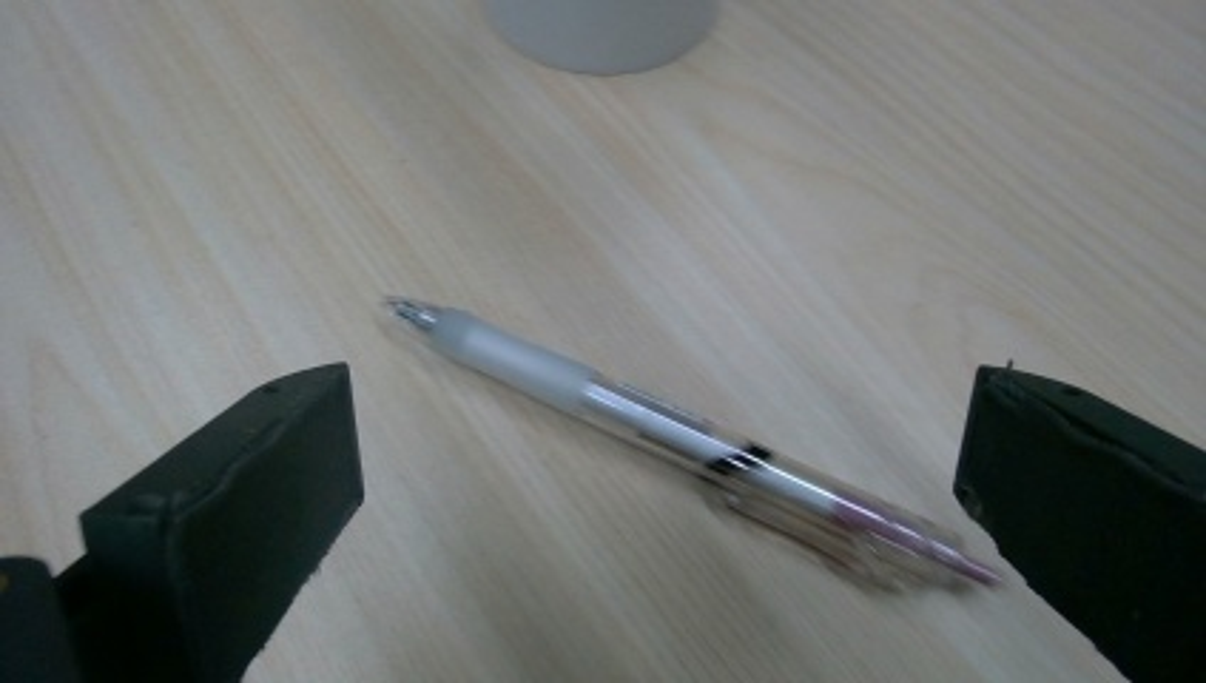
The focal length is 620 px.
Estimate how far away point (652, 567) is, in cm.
13.3
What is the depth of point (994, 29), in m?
0.210
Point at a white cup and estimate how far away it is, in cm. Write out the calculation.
Pixel: (587, 35)
Opposite edges: (502, 36), (703, 36)
Size in the image = 703 - 502 = 201 px
Actual size ≈ 6.5 cm
Depth = focal length · actual size / size in the image = 620 · 6.5 / 201 = 20.0 cm
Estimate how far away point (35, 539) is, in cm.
12.9
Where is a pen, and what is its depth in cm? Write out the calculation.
Pixel: (871, 539)
Opposite edges: (394, 314), (960, 581)
Size in the image = √((960 - 394)² + (581 - 314)²) = 626 px
Actual size ≈ 14.3 cm
Depth = focal length · actual size / size in the image = 620 · 14.3 / 626 = 14.2 cm
